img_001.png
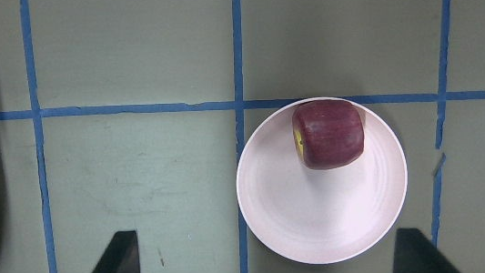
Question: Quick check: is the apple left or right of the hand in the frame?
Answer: Right.

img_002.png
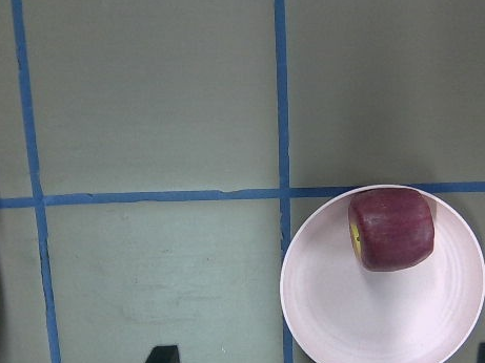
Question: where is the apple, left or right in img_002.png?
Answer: Right.

